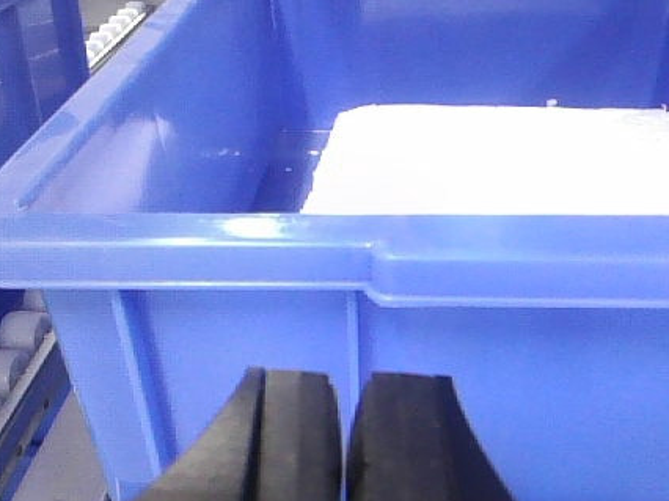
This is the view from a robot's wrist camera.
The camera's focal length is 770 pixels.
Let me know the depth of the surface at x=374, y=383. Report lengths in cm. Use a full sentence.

The camera sees the surface at x=374, y=383 at a depth of 10.8 centimetres.

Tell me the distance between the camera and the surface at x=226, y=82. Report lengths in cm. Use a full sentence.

The camera is separated from the surface at x=226, y=82 by 47.3 centimetres.

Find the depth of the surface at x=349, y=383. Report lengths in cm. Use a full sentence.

The scene depth at the surface at x=349, y=383 is 24.1 centimetres.

